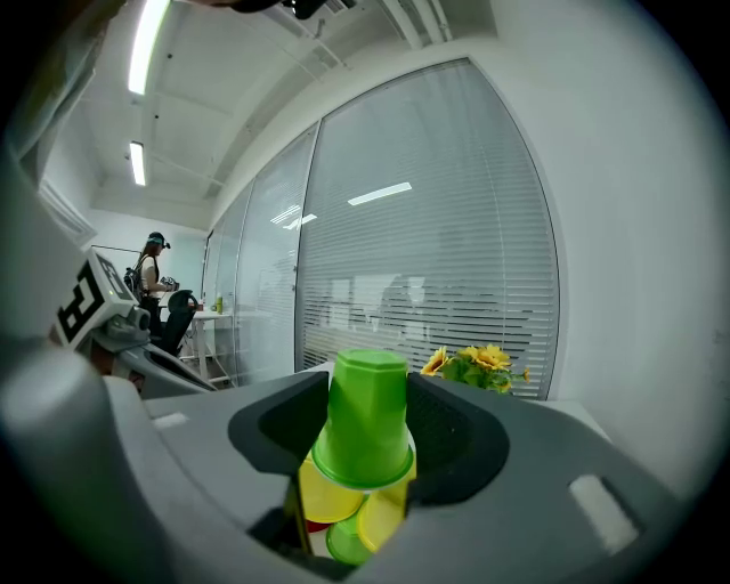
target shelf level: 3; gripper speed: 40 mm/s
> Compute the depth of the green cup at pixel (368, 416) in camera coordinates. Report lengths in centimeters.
8.3 cm
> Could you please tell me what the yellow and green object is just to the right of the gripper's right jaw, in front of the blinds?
It is a bunch of yellow flowers with green leaves.
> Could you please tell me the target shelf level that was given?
The target shelf level is 3.
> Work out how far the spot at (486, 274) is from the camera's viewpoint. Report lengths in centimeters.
45.1 cm
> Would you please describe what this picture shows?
A fisheye view shows a gripper holding a green cup above some other colourful cups, in a white room with glass partitions, blinds, yellow flowers and someone wearing headgear in the background.
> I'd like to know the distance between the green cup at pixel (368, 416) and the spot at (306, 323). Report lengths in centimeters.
83.6 cm
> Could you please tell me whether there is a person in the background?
Yes, there is.
